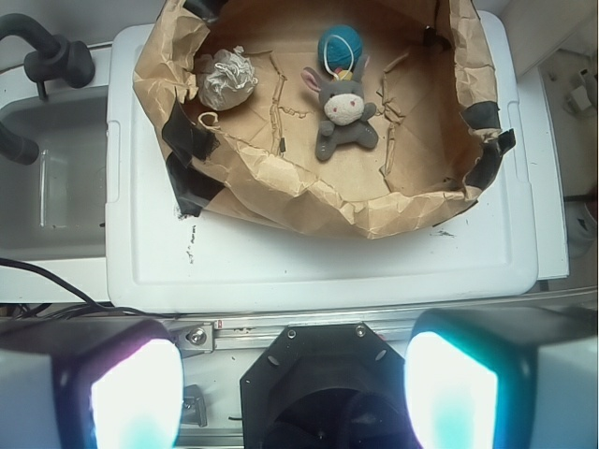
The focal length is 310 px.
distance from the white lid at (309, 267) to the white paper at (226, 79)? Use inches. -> 7.1
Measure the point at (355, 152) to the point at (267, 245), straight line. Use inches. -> 4.8
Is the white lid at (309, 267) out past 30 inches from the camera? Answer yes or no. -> No
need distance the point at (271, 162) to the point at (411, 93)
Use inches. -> 7.8
